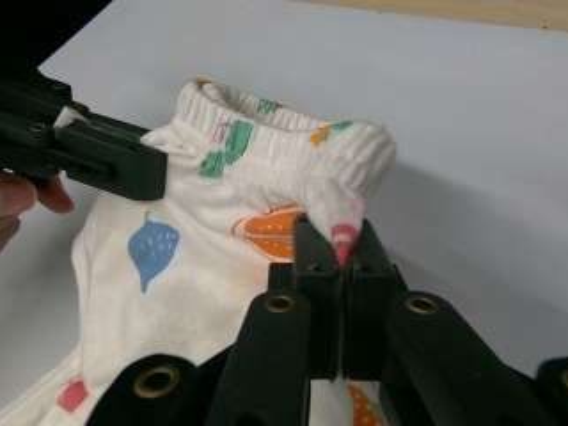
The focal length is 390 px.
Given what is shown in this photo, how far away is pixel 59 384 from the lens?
18.5 cm

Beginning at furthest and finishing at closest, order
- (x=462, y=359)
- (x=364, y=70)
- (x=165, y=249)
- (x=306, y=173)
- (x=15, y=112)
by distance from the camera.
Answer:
1. (x=364, y=70)
2. (x=15, y=112)
3. (x=165, y=249)
4. (x=306, y=173)
5. (x=462, y=359)

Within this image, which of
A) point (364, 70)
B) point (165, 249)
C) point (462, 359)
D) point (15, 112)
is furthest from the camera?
point (364, 70)

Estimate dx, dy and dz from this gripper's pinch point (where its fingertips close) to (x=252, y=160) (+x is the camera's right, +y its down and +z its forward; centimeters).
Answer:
(-2.0, -2.5, 1.0)

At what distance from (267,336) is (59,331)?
196 millimetres

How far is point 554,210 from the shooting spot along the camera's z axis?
14.0cm

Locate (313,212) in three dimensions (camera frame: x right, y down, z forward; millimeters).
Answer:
(7, 0, 97)

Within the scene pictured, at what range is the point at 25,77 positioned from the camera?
174 millimetres

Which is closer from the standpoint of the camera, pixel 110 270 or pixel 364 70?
pixel 110 270

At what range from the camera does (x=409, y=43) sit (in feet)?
0.73

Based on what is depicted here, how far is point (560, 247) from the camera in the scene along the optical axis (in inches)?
5.23

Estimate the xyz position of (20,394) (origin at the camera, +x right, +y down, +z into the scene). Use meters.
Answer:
(-0.134, 0.092, 0.195)

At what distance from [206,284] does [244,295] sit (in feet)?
0.05

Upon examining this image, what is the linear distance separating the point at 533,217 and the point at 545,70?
80 millimetres

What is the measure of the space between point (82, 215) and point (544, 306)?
263 millimetres

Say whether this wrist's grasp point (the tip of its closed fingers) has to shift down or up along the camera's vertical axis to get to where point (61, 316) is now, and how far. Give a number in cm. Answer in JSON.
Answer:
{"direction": "down", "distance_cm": 5.0}

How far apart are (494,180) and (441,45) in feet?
0.32

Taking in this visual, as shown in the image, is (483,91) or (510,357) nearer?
(510,357)

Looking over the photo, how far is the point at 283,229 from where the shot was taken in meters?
0.11

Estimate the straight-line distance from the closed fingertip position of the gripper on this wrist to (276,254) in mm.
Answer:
13

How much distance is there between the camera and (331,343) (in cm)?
7.8

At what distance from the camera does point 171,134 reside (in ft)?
0.48

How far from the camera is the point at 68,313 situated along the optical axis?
0.706 feet

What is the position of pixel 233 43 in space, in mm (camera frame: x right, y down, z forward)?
(-41, -136, 310)

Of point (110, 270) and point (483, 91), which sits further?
point (483, 91)

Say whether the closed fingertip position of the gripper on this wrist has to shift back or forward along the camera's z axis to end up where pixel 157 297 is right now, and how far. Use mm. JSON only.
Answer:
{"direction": "forward", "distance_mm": 25}

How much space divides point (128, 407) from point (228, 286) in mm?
70
